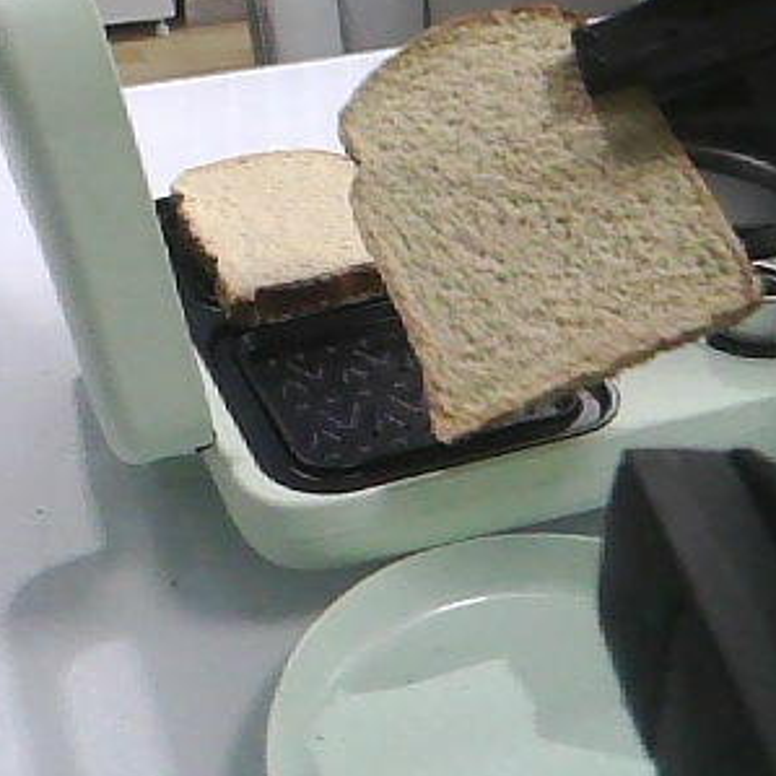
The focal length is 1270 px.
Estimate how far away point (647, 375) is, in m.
0.475
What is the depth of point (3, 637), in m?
0.451
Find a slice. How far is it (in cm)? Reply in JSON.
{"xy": [546, 232], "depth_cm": 40.1}
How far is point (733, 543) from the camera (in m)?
0.094
